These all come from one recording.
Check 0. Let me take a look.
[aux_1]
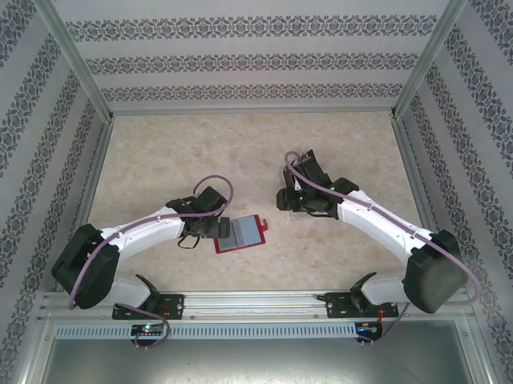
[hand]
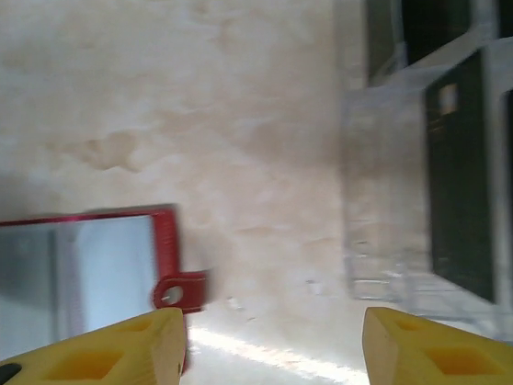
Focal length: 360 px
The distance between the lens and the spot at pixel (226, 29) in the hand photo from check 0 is 223 mm.
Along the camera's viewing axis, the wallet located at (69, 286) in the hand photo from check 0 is 252 mm out.
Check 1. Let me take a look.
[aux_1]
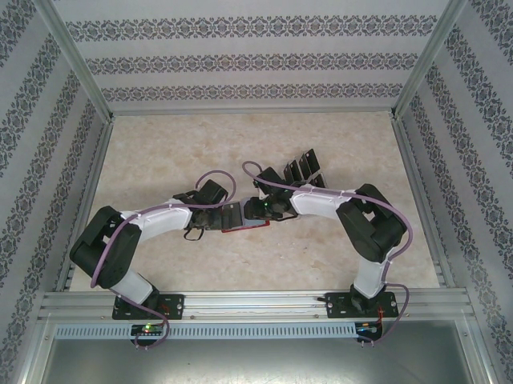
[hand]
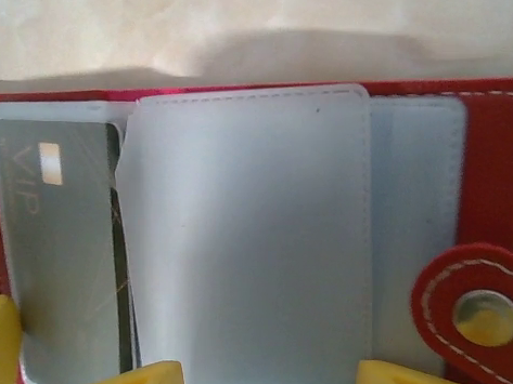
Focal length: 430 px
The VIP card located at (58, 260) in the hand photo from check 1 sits 123 mm from the camera.
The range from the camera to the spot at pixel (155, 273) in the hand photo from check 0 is 230 mm.
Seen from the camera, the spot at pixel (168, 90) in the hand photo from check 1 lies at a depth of 108 mm.
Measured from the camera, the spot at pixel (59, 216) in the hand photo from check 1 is 120 mm away.
